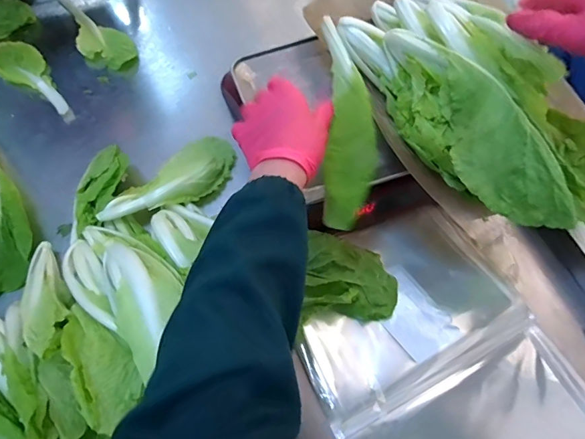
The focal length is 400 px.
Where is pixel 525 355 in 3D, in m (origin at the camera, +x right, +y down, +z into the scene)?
(0.268, 0.157, 0.491)

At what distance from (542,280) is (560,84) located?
249mm

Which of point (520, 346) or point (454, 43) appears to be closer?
point (454, 43)

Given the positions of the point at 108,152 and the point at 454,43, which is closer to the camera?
the point at 454,43

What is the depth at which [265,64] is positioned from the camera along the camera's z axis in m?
0.573

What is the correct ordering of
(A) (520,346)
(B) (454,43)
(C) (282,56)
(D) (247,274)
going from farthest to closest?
(C) (282,56), (A) (520,346), (B) (454,43), (D) (247,274)

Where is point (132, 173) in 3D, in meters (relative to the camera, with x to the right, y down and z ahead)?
(-0.248, -0.071, 0.600)

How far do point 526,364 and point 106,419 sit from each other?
1.548 feet

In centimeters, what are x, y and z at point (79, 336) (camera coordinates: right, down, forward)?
(-24.1, 13.2, 43.5)

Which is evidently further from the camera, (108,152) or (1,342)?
(108,152)

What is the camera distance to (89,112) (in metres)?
0.652

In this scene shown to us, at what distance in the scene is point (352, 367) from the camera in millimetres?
477

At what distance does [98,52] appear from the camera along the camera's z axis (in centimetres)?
68.4

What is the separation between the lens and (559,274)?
0.563 meters

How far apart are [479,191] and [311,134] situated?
0.582 ft

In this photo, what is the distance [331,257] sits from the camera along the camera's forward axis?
1.621ft

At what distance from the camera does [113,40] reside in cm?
70.3

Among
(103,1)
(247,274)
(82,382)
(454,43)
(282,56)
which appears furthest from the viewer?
(103,1)

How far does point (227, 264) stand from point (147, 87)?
22.37 inches

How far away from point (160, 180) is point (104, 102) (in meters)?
0.228

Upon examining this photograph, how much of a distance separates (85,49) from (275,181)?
22.11 inches

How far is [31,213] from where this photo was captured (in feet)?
1.868

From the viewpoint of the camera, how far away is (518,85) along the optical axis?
43.4cm
